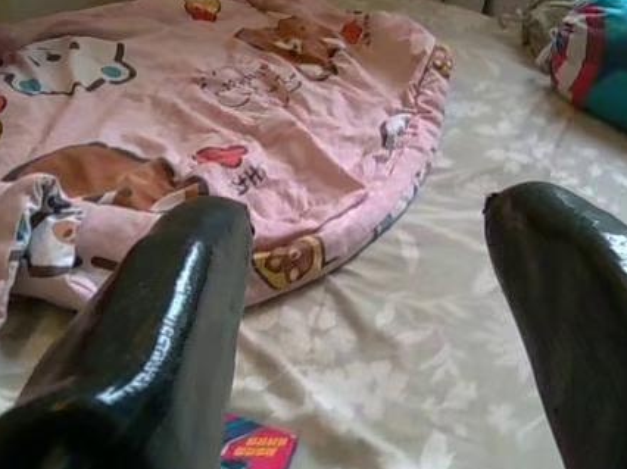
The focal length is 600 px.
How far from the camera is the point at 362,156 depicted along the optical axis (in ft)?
2.330

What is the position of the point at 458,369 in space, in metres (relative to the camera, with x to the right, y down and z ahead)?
(0.123, 0.116, 0.490)

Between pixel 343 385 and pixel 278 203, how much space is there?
0.734ft

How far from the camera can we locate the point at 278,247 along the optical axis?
52.9cm

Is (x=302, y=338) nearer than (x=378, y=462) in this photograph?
No

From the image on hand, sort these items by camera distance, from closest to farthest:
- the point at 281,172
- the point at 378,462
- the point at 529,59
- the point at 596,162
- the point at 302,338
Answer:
the point at 378,462
the point at 302,338
the point at 281,172
the point at 596,162
the point at 529,59

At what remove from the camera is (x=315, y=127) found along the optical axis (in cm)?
74.6

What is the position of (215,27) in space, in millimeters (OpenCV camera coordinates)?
(-158, -335, 960)

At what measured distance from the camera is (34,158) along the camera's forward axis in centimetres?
60.9

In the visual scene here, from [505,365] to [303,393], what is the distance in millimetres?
180

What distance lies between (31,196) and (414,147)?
444 millimetres

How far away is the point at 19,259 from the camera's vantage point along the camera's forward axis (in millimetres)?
466

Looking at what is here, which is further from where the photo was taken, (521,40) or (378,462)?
(521,40)

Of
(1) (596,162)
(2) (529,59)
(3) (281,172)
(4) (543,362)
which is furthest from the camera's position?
(2) (529,59)

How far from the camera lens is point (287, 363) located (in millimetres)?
475

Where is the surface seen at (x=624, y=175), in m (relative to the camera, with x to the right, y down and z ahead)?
(0.431, -0.082, 0.779)

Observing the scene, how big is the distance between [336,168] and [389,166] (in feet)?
0.241

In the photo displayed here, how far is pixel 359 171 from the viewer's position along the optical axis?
676mm

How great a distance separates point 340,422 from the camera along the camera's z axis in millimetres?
436

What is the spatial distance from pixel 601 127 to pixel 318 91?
447mm

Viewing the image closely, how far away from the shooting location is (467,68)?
3.275 ft

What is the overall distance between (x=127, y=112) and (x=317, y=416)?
1.523 ft
